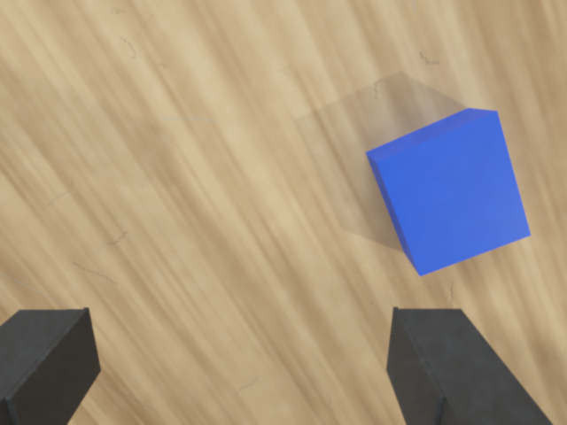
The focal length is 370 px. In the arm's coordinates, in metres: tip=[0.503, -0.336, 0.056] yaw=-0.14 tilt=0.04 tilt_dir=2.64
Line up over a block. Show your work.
Block: pixel (451, 189)
Spot straight below the gripper: (262, 242)
Offset right in the picture ≈ 0.061 m
Offset up in the picture ≈ 0.027 m
Picture right, in the arm's axes = (cos(yaw), sin(yaw)) = (cos(-0.14), sin(-0.14)) = (0.990, -0.140)
Picture up, in the arm's axes = (-sin(yaw), cos(yaw)) = (0.140, 0.990)
Move = offset right × picture right + offset up × picture up = 0.061 × (0.990, -0.140) + 0.027 × (0.140, 0.990) = (0.064, 0.018) m
Target = tip + move = (0.503, -0.336) + (0.064, 0.018) = (0.567, -0.318) m
Distance to move = √(0.064² + 0.018²) = 0.066 m
Lined up before moving (within 0.02 m)? 0.066 ≥ 0.02, so no
